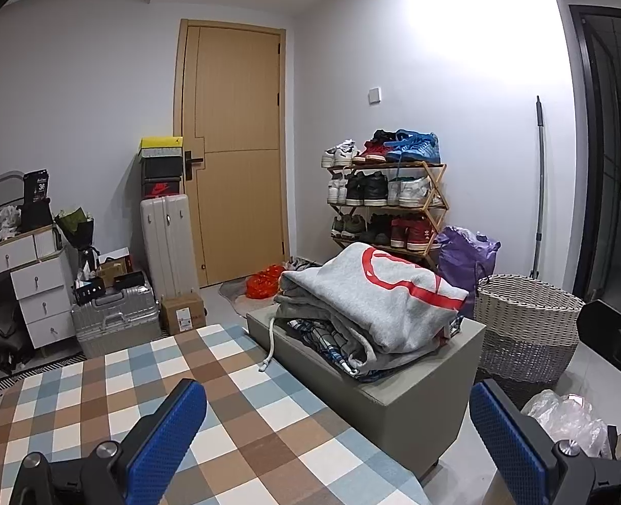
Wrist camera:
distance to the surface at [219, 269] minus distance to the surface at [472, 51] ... 1.07 meters
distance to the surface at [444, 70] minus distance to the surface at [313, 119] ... -0.79 meters
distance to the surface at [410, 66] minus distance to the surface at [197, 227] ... -0.67 meters
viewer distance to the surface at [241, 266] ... 2.13 meters
